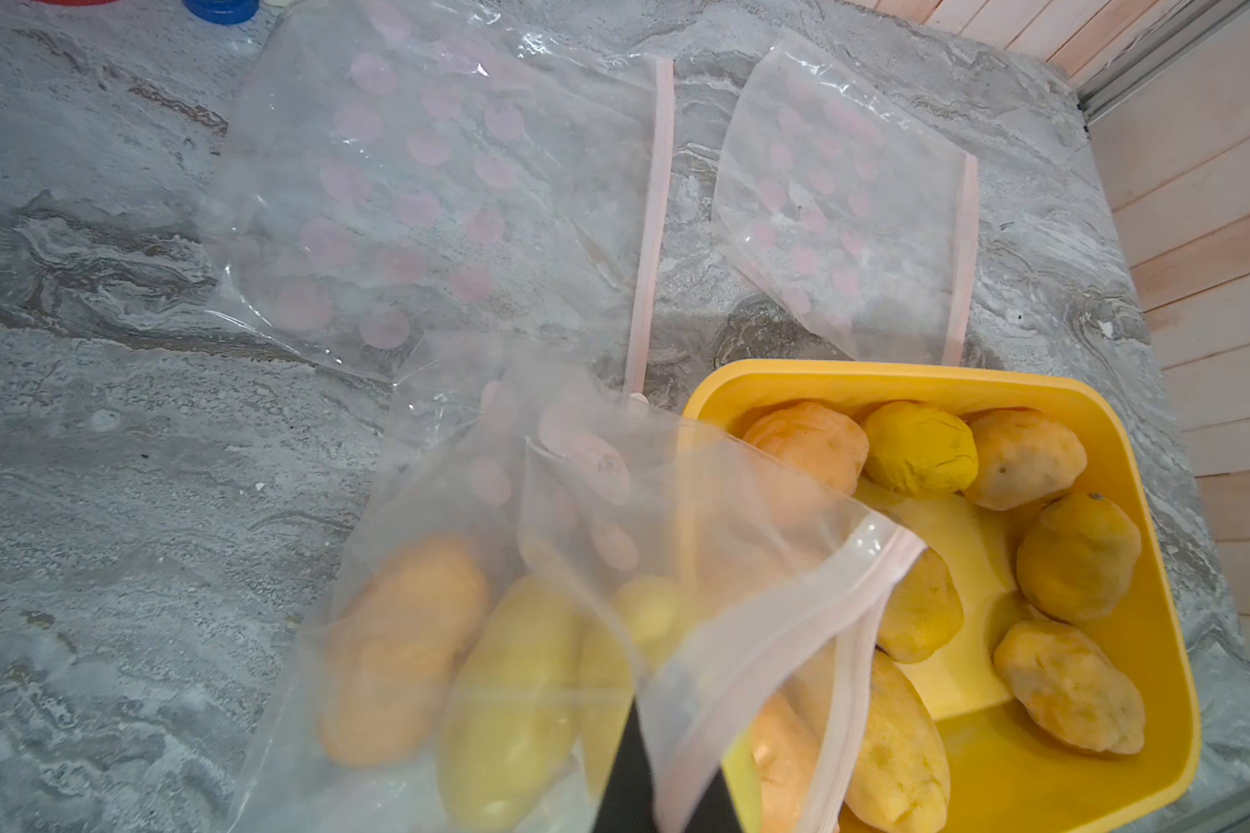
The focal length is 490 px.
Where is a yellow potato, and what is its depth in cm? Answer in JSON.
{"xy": [1077, 695], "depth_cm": 30.4}
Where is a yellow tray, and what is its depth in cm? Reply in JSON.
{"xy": [1028, 789], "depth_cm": 28.8}
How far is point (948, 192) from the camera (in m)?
0.444
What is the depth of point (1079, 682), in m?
0.306
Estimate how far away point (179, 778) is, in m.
0.209
